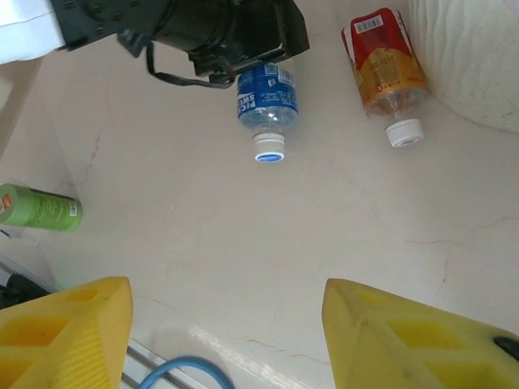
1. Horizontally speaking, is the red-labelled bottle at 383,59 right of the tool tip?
Yes
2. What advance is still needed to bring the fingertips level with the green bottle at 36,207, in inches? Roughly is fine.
12 inches
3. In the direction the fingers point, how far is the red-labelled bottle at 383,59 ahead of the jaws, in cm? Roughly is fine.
29 centimeters
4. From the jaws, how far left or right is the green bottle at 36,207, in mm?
Left 234 millimeters
